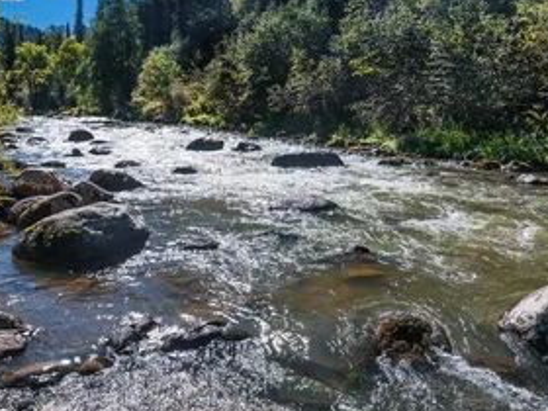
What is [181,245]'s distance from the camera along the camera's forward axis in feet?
35.0

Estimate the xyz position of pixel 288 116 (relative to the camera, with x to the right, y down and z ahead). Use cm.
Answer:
(102, -684, 3848)

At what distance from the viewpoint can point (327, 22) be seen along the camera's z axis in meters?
41.3

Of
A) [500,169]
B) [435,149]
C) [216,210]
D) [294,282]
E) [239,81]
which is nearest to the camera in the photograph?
[294,282]

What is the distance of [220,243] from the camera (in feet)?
35.8

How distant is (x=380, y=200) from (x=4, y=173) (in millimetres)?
13828

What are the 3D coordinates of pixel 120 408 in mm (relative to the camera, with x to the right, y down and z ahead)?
(-1512, 1944, 5183)

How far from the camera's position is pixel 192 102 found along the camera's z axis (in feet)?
165

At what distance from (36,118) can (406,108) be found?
51615mm

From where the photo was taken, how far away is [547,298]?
687cm

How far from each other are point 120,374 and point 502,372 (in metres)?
4.18

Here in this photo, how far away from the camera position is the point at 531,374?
597 centimetres

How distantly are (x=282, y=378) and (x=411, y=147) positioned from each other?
2149cm

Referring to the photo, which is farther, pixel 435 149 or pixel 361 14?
pixel 361 14

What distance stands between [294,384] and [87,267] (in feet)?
16.8

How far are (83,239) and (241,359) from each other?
15.4ft

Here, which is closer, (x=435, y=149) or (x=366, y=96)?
(x=435, y=149)

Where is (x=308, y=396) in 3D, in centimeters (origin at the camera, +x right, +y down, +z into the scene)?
(33, 191, 553)

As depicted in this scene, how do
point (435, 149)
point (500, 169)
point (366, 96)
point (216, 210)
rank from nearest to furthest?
point (216, 210), point (500, 169), point (435, 149), point (366, 96)

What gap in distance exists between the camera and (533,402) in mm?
5433

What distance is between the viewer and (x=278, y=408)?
5.30m

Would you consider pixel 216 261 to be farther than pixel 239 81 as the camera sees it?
No

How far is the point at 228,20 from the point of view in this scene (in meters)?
63.7
